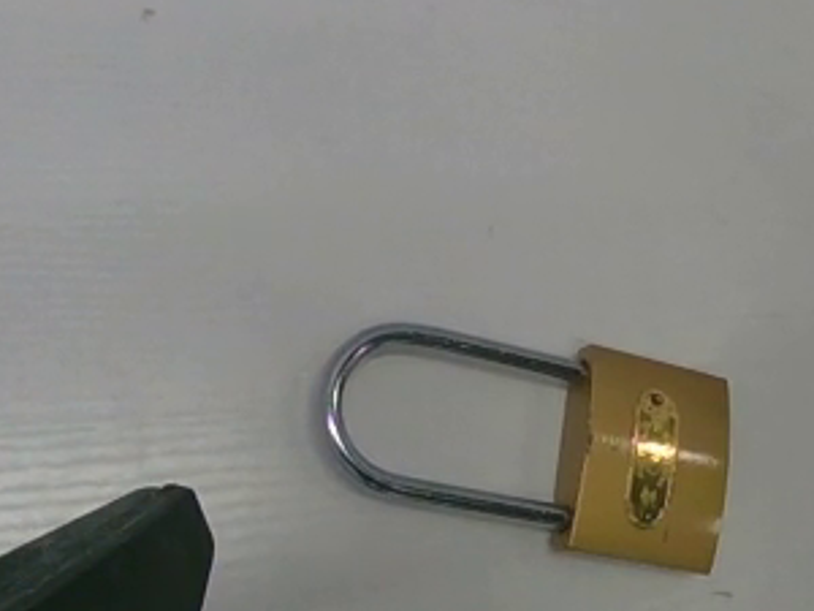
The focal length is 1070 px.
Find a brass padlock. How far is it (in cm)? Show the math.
Position in the image: (644, 463)
Edge pixels: (327, 400), (725, 474)
Size in the image = √((725 - 327)² + (474 - 400)²) = 405 px
True size ≈ 11.0 cm
Distance = focal length × true size / size in the image = 1070 × 11.0 / 405 = 29.1 cm
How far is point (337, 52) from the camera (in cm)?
28.6
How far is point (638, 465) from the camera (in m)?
0.284
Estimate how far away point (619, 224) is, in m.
0.314
